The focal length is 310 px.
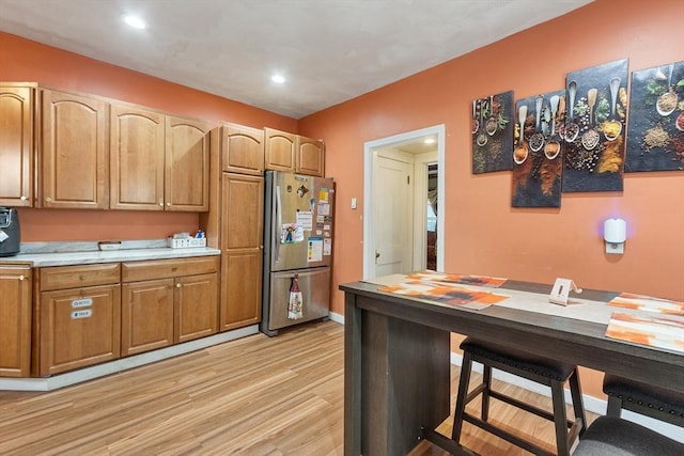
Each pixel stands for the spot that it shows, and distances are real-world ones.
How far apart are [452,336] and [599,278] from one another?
122cm

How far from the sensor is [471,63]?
105 inches

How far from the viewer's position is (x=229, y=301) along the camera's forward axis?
3.20 metres

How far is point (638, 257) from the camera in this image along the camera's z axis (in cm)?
192

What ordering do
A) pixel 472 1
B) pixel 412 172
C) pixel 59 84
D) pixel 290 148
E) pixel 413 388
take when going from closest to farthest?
1. pixel 413 388
2. pixel 472 1
3. pixel 59 84
4. pixel 290 148
5. pixel 412 172

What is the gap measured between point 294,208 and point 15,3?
2.52 m

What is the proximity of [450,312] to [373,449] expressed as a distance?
2.90 feet

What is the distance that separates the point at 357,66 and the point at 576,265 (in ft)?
8.03

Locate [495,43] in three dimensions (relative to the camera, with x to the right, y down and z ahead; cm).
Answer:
(124, -149, 250)

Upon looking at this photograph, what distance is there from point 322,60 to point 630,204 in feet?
8.43

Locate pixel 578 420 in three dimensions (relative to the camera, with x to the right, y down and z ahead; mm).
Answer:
(1166, 947, 1528)

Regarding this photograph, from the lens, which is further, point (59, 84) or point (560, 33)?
point (59, 84)

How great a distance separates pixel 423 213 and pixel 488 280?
9.17 ft

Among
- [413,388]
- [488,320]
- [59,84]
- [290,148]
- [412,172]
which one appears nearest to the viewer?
[488,320]

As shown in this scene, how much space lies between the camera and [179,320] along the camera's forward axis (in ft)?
9.40

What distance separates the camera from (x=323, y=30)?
2381 mm

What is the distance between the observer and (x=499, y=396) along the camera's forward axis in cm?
175

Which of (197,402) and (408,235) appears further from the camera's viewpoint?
(408,235)

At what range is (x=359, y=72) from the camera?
3.04 meters

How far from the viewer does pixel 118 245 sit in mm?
2969

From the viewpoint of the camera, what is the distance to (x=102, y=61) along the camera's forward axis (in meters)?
2.87

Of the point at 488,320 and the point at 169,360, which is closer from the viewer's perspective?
the point at 488,320

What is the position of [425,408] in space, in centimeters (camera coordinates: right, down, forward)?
(47, 102, 175)
